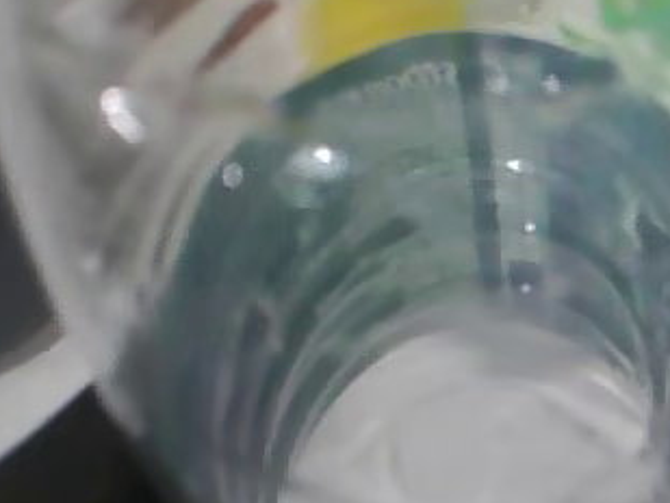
Q1. For this image, determine the depth of the spot at 124,495.
A1. 8.3 centimeters

Q2. I need to know if the spot at 176,447 is closer than 4 centimeters to the camera.
A2. nope

Q3. please estimate depth for the spot at 72,499
A3. 8.1 centimeters

Q4. dist the spot at 176,447 to the spot at 124,495?
A4. 1.2 centimeters

Q5. Is the spot at 44,456 more than 4 centimeters from where the picture was taken?
A5. yep

Q6. Based on this photo, what's the distance between the spot at 44,456 and the spot at 72,499?
A6. 0.8 centimeters

